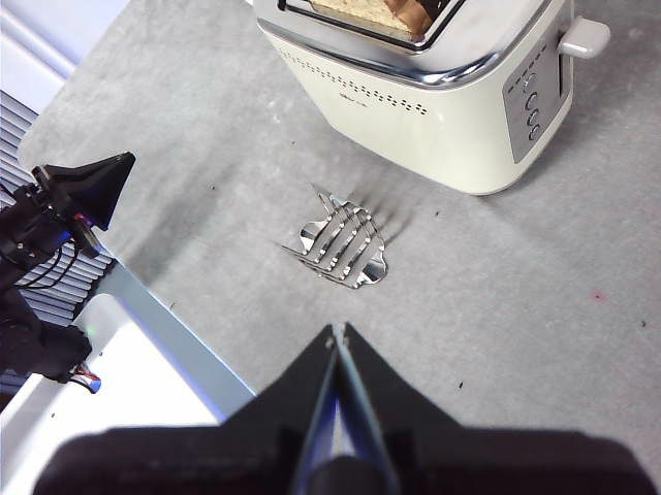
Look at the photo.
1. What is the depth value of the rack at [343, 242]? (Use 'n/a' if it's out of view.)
49.6 centimeters
